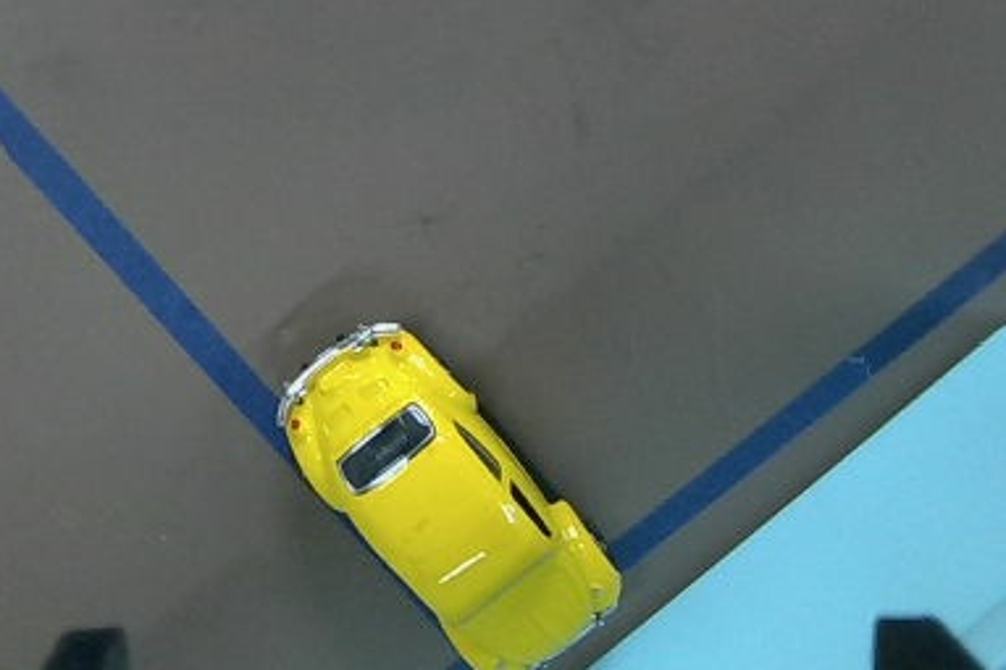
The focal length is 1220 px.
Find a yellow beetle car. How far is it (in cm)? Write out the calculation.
Pixel: (392, 442)
Opposite edges: (318, 356), (569, 642)
Span in the image = sqrt((569 - 318)^2 + (642 - 356)^2) = 381 px
Real span ≈ 9.9 cm
Distance = focal length * real span / span in the image = 1220 * 9.9 / 381 = 31.7 cm
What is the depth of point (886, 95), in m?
0.329
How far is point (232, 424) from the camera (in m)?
0.332
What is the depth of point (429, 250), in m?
0.326
